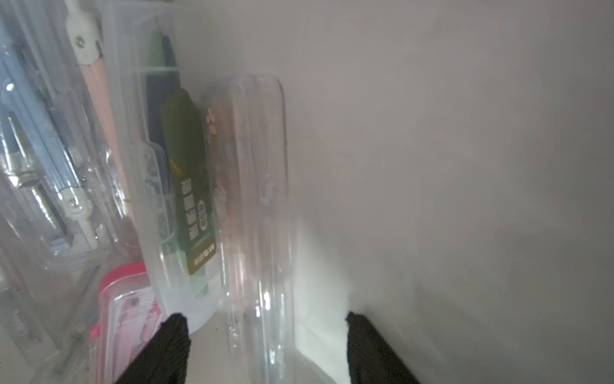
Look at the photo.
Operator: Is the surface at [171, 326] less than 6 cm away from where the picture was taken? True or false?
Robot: false
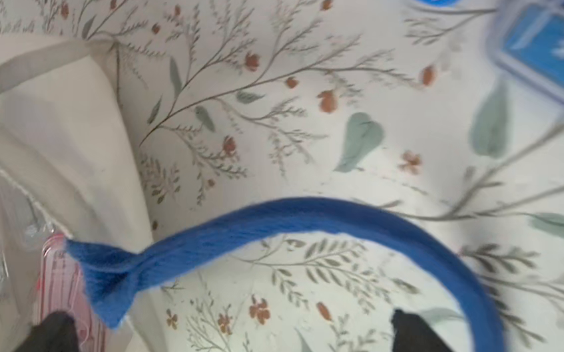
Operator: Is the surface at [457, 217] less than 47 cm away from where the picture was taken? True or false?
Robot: true
